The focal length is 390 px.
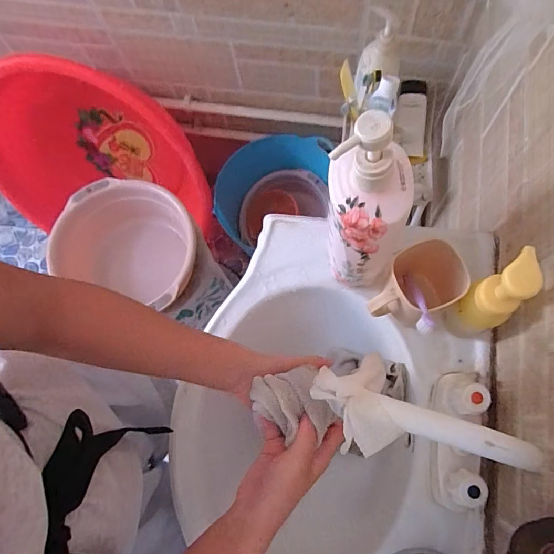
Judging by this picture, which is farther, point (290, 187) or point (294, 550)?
point (290, 187)

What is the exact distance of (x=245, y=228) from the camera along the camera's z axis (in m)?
1.367

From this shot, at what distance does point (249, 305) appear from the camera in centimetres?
56.9

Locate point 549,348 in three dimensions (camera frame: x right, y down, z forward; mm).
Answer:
(288, 77, 379)

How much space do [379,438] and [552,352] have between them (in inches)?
9.38

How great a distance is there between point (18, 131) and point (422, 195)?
3.848ft

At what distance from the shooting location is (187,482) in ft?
1.604

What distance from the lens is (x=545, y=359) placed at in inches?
15.02

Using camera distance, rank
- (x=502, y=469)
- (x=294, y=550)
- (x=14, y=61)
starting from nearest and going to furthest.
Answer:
(x=502, y=469)
(x=294, y=550)
(x=14, y=61)

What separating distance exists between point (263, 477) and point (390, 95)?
2.298ft

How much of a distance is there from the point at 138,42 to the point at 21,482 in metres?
1.061

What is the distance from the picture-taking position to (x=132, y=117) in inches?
48.97

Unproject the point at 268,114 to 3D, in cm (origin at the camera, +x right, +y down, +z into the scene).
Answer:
(-1.2, -43.6, 117.5)

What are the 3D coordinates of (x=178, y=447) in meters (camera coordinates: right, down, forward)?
(-0.128, 0.231, 0.507)

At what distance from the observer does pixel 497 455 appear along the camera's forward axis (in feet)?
0.788

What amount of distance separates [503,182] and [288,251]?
1.107ft

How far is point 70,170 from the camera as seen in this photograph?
53.83 inches

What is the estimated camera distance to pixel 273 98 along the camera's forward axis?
114.1 centimetres

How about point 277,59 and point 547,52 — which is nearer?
point 547,52

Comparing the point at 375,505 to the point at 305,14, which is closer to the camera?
the point at 375,505

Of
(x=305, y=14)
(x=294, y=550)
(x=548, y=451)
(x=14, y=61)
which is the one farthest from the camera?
(x=14, y=61)

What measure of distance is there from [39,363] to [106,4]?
2.925 ft

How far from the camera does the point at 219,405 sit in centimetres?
52.8
